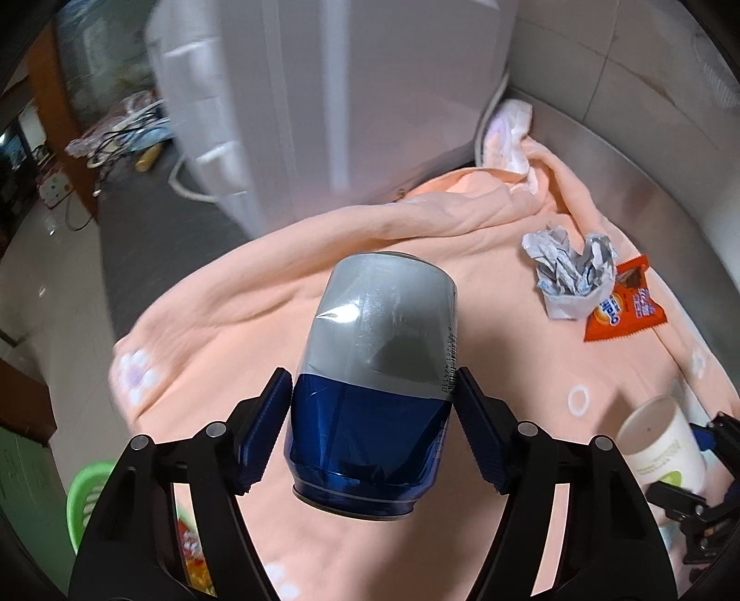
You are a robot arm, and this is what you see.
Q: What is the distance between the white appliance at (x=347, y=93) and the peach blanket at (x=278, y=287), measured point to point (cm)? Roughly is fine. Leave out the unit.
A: 13
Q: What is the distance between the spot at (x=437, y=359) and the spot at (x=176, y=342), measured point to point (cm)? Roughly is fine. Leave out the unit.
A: 18
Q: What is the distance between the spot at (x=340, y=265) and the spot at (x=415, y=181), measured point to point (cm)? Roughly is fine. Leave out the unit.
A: 14
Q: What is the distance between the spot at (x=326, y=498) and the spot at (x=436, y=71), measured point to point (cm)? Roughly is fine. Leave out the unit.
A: 24
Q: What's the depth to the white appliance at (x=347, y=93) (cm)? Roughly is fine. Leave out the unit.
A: 12
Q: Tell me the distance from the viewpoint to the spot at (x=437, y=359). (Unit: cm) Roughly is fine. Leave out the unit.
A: 11
